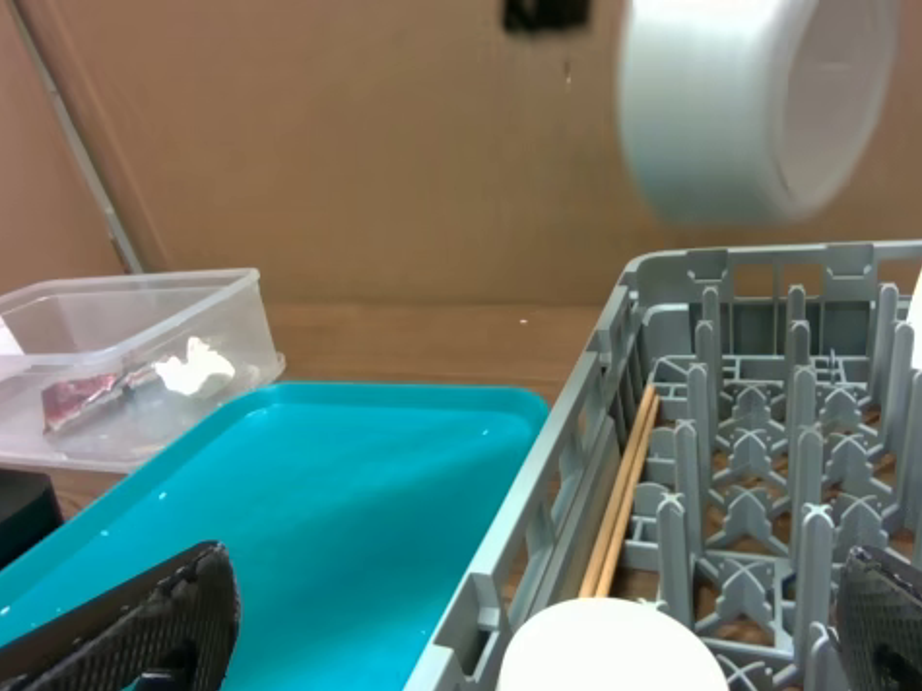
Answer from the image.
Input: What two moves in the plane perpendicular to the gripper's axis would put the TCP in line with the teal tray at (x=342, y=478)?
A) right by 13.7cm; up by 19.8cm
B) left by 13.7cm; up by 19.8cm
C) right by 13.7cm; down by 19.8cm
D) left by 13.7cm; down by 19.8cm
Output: D
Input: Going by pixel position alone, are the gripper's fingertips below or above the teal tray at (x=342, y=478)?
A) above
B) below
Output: B
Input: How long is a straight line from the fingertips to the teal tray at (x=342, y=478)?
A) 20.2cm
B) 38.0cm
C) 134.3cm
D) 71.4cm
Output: B
